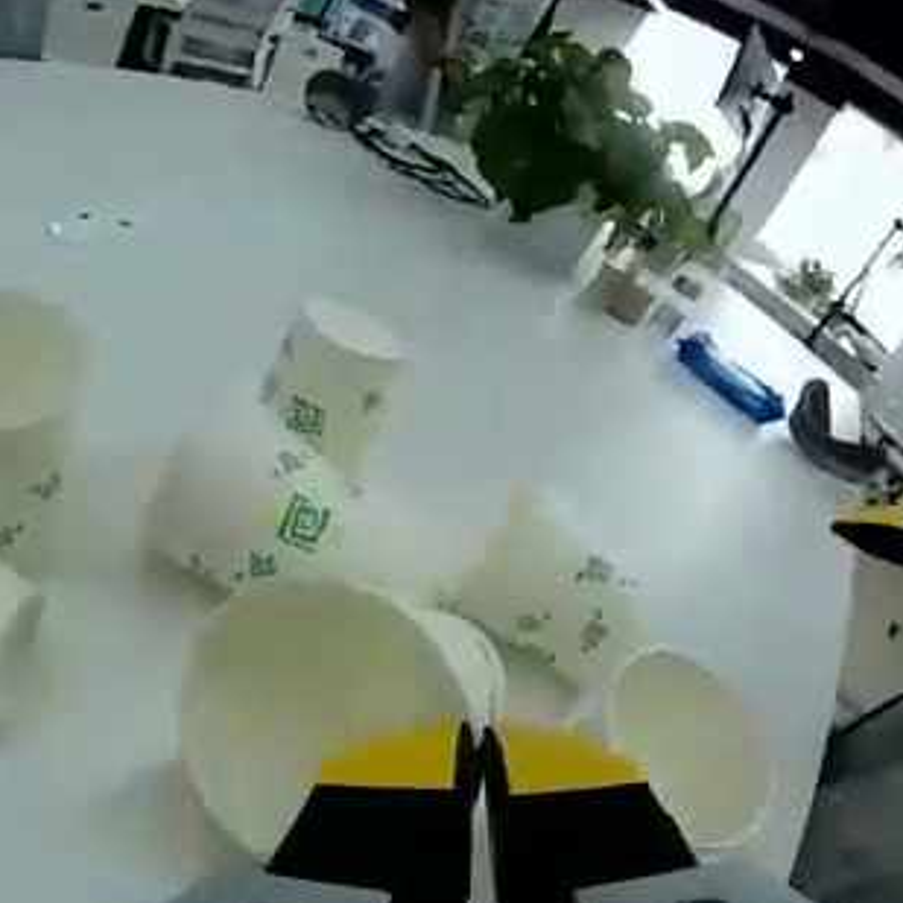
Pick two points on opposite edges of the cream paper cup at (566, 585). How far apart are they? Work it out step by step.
Actual span ≈ 4.9 cm
Edges: (524, 647), (592, 548)
Apparent span = √((592 - 524)² + (647 - 548)²) = 120 px
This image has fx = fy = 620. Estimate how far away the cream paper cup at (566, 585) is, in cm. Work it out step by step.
Distance = focal length · actual span / apparent span = 620 · 4.9 / 120 = 25.3 cm
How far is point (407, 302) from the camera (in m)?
0.525
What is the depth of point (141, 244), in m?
0.392
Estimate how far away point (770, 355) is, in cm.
126.0
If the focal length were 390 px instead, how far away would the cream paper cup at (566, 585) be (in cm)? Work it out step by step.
Distance = focal length · actual span / apparent span = 390 · 4.9 / 120 = 15.9 cm
